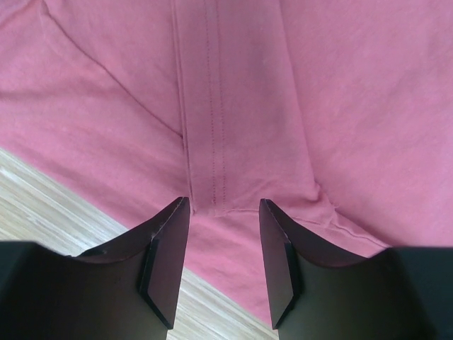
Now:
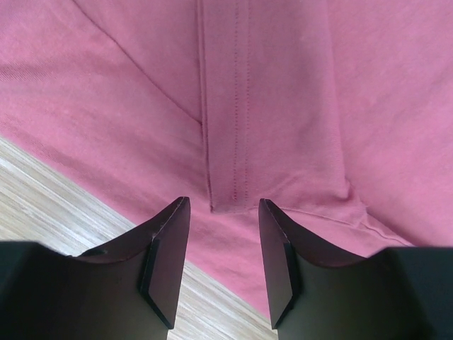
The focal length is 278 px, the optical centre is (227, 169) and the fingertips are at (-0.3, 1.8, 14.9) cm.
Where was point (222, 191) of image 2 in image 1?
[202, 196]
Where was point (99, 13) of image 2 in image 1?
[90, 46]
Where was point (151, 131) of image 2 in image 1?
[139, 144]
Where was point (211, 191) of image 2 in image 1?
[192, 196]
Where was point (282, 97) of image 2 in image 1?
[251, 111]
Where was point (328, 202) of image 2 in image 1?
[299, 204]
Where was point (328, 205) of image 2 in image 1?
[299, 206]
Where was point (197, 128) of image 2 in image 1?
[178, 141]
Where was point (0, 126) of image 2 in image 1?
[7, 143]
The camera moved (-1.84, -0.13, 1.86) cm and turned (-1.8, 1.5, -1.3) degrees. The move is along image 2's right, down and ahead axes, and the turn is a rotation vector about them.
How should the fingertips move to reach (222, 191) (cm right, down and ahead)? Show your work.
In image 1: (202, 196)
Lens distortion: small
With the camera's turn undone = (202, 196) rotated by (1.8, -1.5, 1.3) degrees = (194, 187)
Shift in x = 194 - 222 = -28 px
Pixels from centre = 194 - 227 = -33 px
Depth = (focal length * move right - pixels from centre * move ahead) / shift = (278 * (-1.84) - (-33) * 1.86) / (-28) = (-511.52 - (-61.38)) / (-28) = -450.14 / (-28) = 16.1 cm
Right of the camera = (x - centre x) * depth / focal length = (222 - 227) * 16.1 / 278 = -0.3 cm
Down from the camera = (y - centre y) * depth / focal length = (191 - 169) * 16.1 / 278 = 1.3 cm
Offset = (right, down, depth) - fingertips = (-0.3, 1.3, 16.1) - (-0.3, 1.8, 14.9) = (0.0, -0.5, 1.2) cm
Between the fingers? maybe
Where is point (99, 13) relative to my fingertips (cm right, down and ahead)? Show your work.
In image 1: (90, 46)
Lens distortion: small
With the camera's turn undone = (90, 46) rotated by (1.8, -1.5, 1.3) degrees = (82, 30)
Shift in x = 82 - 99 = -17 px
Pixels from centre = 82 - 227 = -145 px
Depth = (focal length * move right - pixels from centre * move ahead) / shift = (278 * (-1.84) - (-145) * 1.86) / (-17) = (-511.52 - (-269.7)) / (-17) = -241.82 / (-17) = 14.2 cm
Right of the camera = (x - centre x) * depth / focal length = (99 - 227) * 14.2 / 278 = -6.5 cm
Down from the camera = (y - centre y) * depth / focal length = (13 - 169) * 14.2 / 278 = -8.0 cm
Offset = (right, down, depth) - fingertips = (-6.5, -8.0, 14.2) - (-0.3, 1.8, 14.9) = (-6.2, -9.8, -0.7) cm
Between the fingers? no
